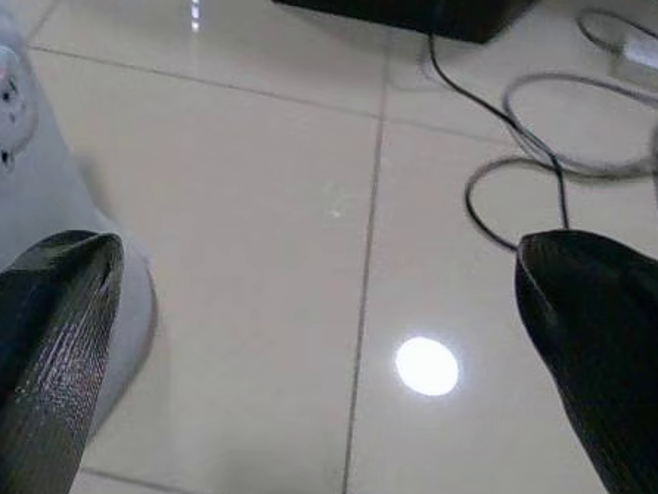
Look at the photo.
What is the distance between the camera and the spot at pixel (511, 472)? 622 millimeters.
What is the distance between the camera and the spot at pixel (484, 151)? 848 millimeters.
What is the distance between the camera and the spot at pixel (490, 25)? 941 millimeters.
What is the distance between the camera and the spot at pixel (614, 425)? 84 millimeters.
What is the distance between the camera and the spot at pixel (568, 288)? 91 millimeters.
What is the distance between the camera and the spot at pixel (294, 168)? 785 millimeters.
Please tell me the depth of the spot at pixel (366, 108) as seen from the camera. 858 millimeters.
